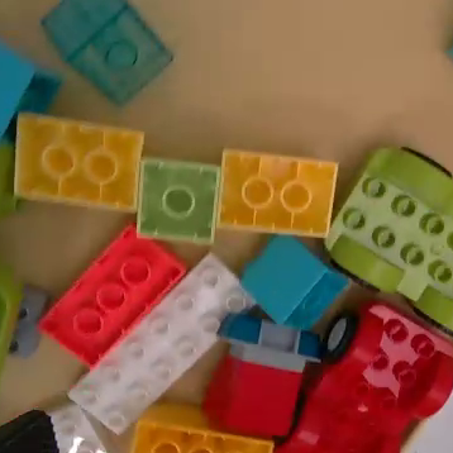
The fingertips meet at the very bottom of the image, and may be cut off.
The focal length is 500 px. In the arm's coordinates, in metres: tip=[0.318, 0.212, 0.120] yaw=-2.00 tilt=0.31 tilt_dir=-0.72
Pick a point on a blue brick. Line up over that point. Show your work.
Blue brick: pixel (289, 281)
Going straight down, the gripper lands at: (269, 290)
Gap right in the picture ≈ 0.009 m
Gap up in the picture ≈ 0.004 m
Picture right, in the arm's axes = (cos(yaw), sin(yaw)) = (cos(-2.00), sin(-2.00)) = (-0.416, -0.909)
Picture up, in the arm's axes = (-sin(yaw), cos(yaw)) = (0.909, -0.416)
Move = gap right × picture right + gap up × picture up = 0.009 × (-0.416, -0.909) + 0.004 × (0.909, -0.416) = (0.000, -0.010) m
Goal = tip + move = (0.318, 0.212) + (0.000, -0.010) = (0.318, 0.202) m
Distance to move = √(0.000² + (-0.010)²) = 0.010 m
Lined up to begin with (within 0.02 m)? 0.010 < 0.02, so yes
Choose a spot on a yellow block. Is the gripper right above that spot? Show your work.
Yellow block: pixel (70, 161)
Going straight down, the gripper lands at: (269, 290)
Gap right in the picture ≈ -0.079 m
Gap up in the picture ≈ 0.056 m
Picture right, in the arm's axes = (cos(yaw), sin(yaw)) = (cos(-2.00), sin(-2.00)) = (-0.416, -0.909)
Picture up, in the arm's axes = (-sin(yaw), cos(yaw)) = (0.909, -0.416)
Move = gap right × picture right + gap up × picture up = -0.079 × (-0.416, -0.909) + 0.056 × (0.909, -0.416) = (0.084, 0.049) m
Goal = tip + move = (0.318, 0.212) + (0.084, 0.049) = (0.402, 0.261) m
Distance to move = √(0.084² + 0.049²) = 0.097 m
Lined up (within 0.02 m)? 0.097 ≥ 0.02, so no
